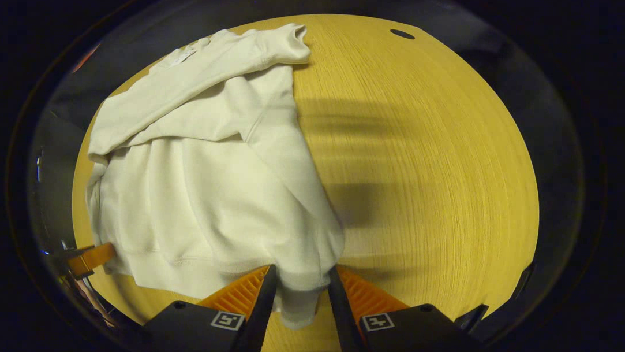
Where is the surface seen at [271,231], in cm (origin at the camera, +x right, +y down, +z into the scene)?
(-3.2, 4.9, 13.5)

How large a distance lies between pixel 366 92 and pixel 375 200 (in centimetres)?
13.6

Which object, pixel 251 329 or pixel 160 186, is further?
pixel 160 186

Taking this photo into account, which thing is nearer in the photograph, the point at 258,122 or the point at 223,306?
the point at 223,306

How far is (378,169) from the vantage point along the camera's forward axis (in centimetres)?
15.6

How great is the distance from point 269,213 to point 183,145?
0.12 metres

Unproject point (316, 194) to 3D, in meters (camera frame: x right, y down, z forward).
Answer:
(0.003, 0.017, 0.146)

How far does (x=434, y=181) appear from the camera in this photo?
150 mm

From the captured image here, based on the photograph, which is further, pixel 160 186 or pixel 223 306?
pixel 160 186

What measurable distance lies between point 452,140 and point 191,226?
0.29 m

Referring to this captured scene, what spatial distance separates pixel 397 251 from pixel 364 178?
0.08 m

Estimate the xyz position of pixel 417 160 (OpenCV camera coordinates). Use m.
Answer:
(0.101, -0.018, 0.157)

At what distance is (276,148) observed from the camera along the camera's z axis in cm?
15.4

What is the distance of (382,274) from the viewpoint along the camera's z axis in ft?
0.42

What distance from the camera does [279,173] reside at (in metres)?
0.15

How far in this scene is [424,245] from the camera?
13.3 centimetres

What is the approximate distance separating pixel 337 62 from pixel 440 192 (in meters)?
0.21

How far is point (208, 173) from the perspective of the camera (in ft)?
0.49

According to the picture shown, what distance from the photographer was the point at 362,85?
0.19 meters

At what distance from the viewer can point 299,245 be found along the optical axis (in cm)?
12.9

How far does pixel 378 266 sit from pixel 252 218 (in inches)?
4.51
